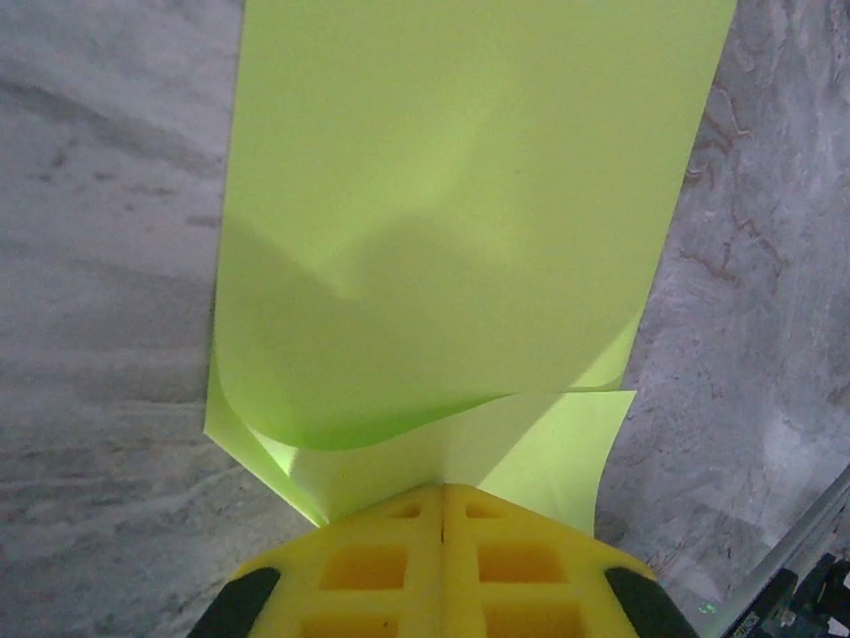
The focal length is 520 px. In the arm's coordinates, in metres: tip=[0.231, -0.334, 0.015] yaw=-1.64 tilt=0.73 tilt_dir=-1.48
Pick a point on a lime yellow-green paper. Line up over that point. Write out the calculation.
Lime yellow-green paper: pixel (456, 172)
Going straight down, the gripper lands at: (435, 513)
Gap right in the image ≈ 0.002 m
Gap up in the image ≈ 0.059 m
Image right, in the arm's axes = (cos(yaw), sin(yaw)) = (cos(-1.64), sin(-1.64)) = (-0.069, -0.998)
Image up, in the arm's axes = (-sin(yaw), cos(yaw)) = (0.998, -0.069)
Move = gap right · image right + gap up · image up = 0.002 · (-0.069, -0.998) + 0.059 · (0.998, -0.069) = (0.059, -0.006) m
Goal = tip + move = (0.231, -0.334) + (0.059, -0.006) = (0.290, -0.340) m
Length of the move = √(0.059² + (-0.006)²) = 0.059 m
Lined up already (within 0.02 m)? 0.059 ≥ 0.02, so no
